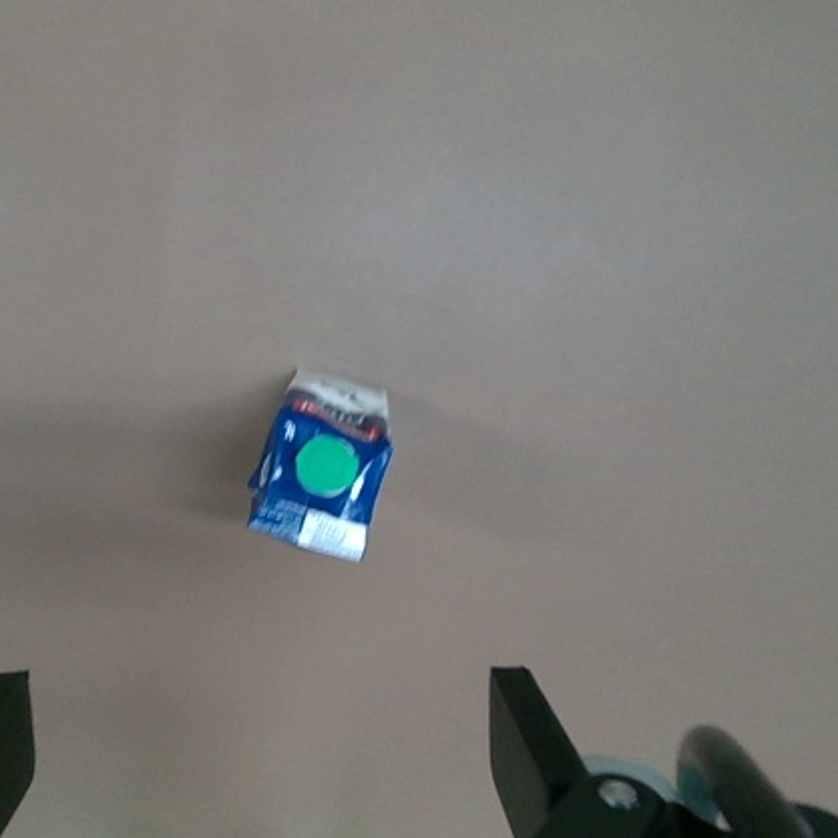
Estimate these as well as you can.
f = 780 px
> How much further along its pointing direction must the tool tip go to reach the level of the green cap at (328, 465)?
approx. 12 in
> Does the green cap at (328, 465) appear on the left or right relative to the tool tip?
right
